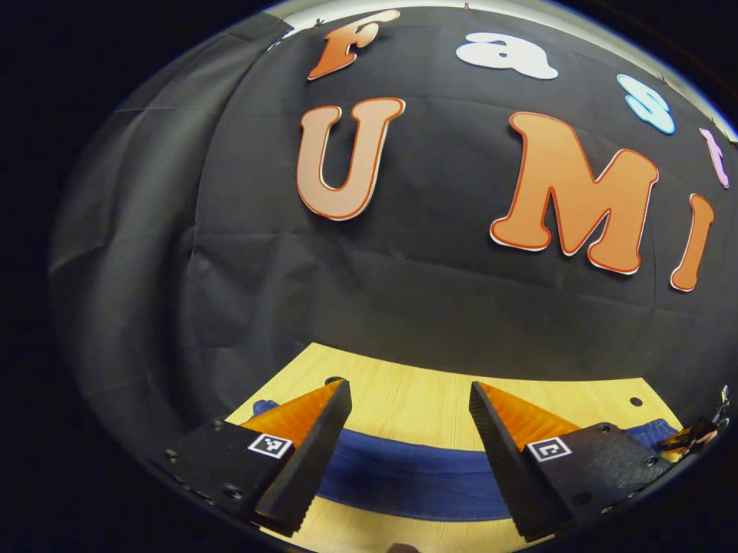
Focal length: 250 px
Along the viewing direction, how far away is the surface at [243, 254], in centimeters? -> approximately 61.7 cm
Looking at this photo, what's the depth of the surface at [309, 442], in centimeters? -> approximately 8.2 cm
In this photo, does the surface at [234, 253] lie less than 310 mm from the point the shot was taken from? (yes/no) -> no
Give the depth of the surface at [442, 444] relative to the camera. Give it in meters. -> approximately 0.351 m
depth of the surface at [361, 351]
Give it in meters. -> approximately 0.638 m
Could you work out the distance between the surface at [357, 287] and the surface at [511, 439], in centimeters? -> approximately 50.4 cm
